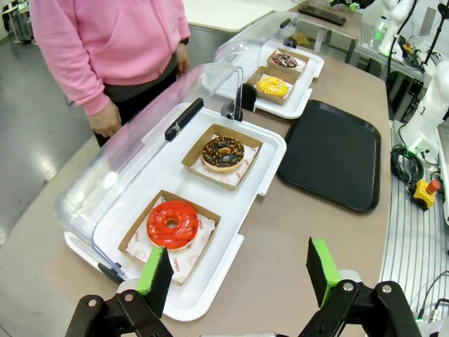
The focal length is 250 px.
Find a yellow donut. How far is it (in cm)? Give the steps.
Location: (271, 86)
Opposite edges: (258, 81), (287, 90)
Size in the image = √((287 - 258)² + (90 - 81)²) = 30 px
Actual size ≈ 9.0 cm
Distance = focal length × actual size / size in the image = 250 × 9.0 / 30 = 75.0 cm
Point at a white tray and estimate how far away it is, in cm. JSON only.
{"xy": [293, 107], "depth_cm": 70.3}
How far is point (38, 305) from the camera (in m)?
0.853
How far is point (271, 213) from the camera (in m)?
0.498
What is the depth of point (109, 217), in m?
0.462
